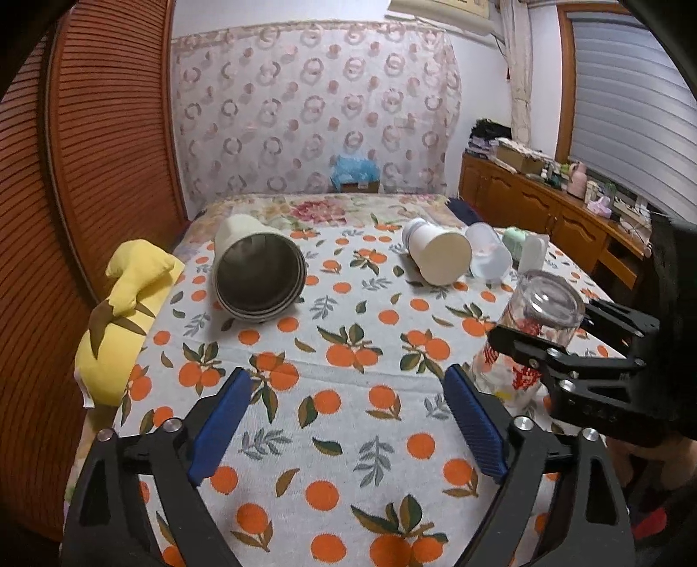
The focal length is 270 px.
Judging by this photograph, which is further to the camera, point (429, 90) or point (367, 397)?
point (429, 90)

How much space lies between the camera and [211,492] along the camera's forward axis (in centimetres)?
12.6

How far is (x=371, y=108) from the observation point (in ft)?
5.639

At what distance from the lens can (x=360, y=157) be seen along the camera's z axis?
196.3 cm

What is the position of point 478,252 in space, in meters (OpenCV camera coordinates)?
(0.165, -0.057, 0.309)

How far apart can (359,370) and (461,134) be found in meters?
2.467

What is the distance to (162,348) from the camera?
21.9cm

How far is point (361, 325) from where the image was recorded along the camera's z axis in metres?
0.259

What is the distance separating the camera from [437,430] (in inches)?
6.79

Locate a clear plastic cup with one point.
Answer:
(490, 257)

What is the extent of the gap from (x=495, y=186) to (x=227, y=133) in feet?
6.888

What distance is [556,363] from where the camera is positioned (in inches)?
4.23

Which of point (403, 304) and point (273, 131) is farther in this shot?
point (273, 131)

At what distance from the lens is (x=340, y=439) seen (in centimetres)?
16.9

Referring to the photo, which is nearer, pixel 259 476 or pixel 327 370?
pixel 259 476

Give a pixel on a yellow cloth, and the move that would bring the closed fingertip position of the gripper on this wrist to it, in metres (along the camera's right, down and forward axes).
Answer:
(122,314), offset (-0.410, -0.003, 0.227)

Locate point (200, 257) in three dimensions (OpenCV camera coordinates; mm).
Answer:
(-222, -59, 357)

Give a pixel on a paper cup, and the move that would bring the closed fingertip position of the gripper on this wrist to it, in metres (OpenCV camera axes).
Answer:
(440,255), offset (0.105, -0.082, 0.160)

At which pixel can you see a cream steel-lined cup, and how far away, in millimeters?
(257, 271), 279 millimeters

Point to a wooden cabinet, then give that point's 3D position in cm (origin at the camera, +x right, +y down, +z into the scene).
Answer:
(545,210), at (120.2, -53.1, 124.8)

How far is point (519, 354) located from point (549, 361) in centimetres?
2.0

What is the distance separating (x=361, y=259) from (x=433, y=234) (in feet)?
0.353
